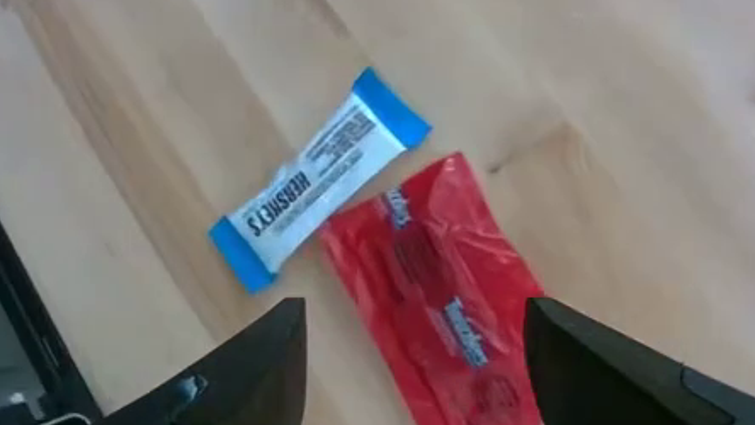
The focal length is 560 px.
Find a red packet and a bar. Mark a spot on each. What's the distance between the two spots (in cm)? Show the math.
Red packet: at (442, 313), depth ~ 19.8 cm
Bar: at (318, 181), depth ~ 20.9 cm
Gap in the image plane ~ 6.6 cm
Depth gap = 20.9 - 19.8 = 1.1 cm
Distance = sqrt(gap in the image plane**2 + depth gap**2) = sqrt(6.6**2 + 1.1**2) = 6.7 cm
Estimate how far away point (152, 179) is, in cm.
24.2
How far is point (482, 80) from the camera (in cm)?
20.6
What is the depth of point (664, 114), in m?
0.189
